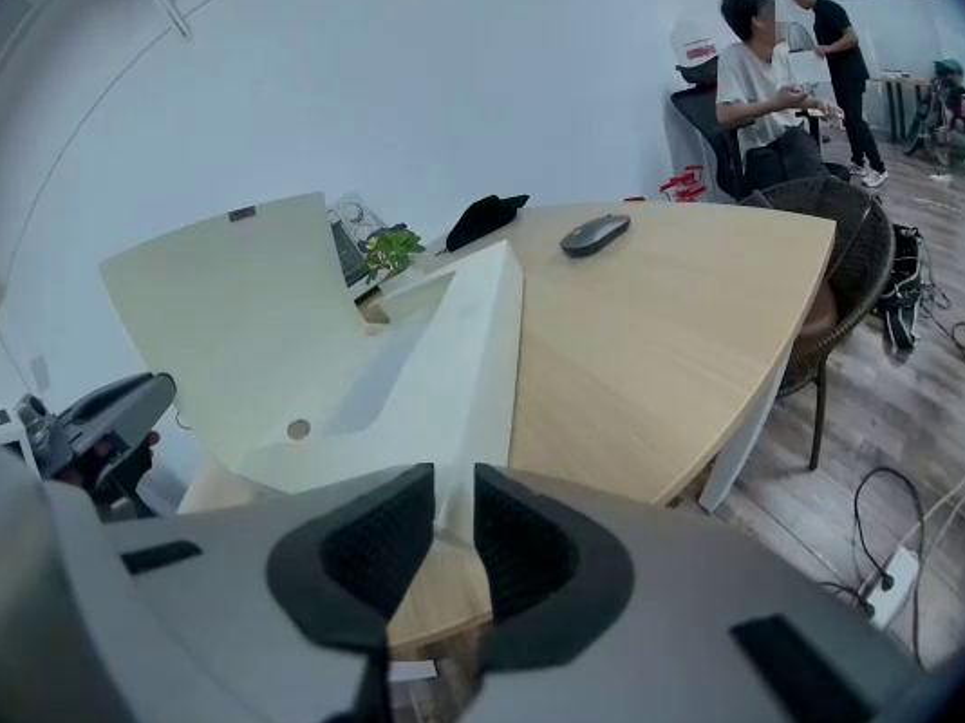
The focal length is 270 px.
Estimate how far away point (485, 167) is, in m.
0.94
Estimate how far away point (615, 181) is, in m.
1.12
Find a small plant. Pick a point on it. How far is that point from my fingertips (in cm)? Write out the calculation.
Where the fingertips would meet: at (437, 461), depth: about 10.7 cm
Small plant: at (389, 250), depth: about 43.5 cm
Ahead = object depth - fingertip depth = 43.5 - 10.7 = 32.8 cm
Right of the fingertips: about -10.1 cm
Down from the fingertips: about -19.1 cm
Distance = sqrt(ahead^2 + right^2 + down^2) = sqrt(32.8^2 + (-10.1)^2 + (-19.1)^2) = 39.3 cm
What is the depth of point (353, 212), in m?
0.65
